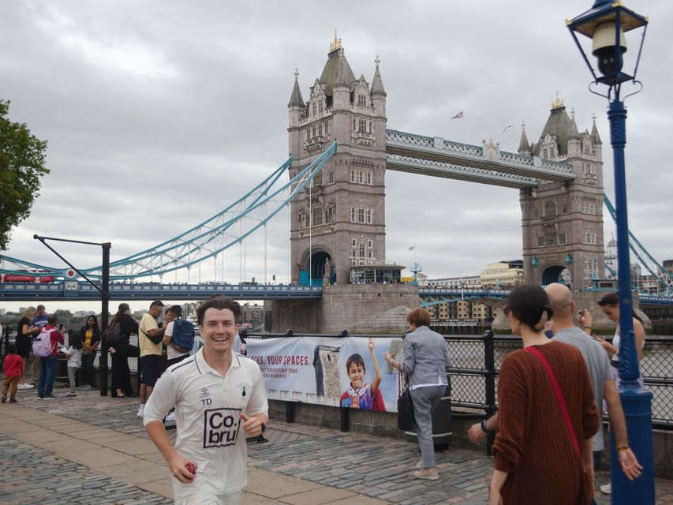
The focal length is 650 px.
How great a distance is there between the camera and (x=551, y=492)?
272cm

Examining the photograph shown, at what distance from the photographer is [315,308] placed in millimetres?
54212

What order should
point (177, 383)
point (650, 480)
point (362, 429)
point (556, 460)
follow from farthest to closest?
point (362, 429) → point (650, 480) → point (177, 383) → point (556, 460)

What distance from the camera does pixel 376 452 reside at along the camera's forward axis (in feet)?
25.7

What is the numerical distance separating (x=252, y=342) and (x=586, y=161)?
71260 millimetres

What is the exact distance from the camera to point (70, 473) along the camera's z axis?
22.9ft

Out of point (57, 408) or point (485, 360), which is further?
point (57, 408)

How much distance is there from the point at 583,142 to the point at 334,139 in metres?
35.4

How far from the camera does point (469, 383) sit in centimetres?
1002

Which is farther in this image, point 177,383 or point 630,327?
point 630,327

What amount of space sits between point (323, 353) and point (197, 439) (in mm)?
6038

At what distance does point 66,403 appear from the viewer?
12.6 m

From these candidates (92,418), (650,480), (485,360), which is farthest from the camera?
(92,418)

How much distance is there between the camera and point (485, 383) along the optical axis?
25.5 feet

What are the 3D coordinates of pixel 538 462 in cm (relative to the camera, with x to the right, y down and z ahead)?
(86, 90, 275)

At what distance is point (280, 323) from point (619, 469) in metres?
53.3

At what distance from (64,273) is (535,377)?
156 ft

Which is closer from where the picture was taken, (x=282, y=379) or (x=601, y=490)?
(x=601, y=490)

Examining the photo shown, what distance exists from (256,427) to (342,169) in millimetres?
52010

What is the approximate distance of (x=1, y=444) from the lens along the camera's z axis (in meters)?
8.57

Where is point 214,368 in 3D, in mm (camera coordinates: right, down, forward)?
(-659, 628, 3548)

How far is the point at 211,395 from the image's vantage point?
11.4ft

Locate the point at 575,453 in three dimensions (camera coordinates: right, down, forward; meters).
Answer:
(1.04, 0.87, 2.80)
